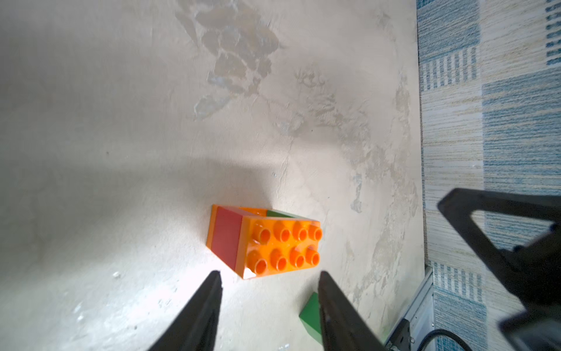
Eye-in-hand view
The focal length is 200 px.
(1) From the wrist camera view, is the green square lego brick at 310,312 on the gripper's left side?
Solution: No
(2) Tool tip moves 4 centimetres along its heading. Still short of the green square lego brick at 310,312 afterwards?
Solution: Yes
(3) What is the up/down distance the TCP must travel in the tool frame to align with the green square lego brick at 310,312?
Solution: Down by 13.2 centimetres
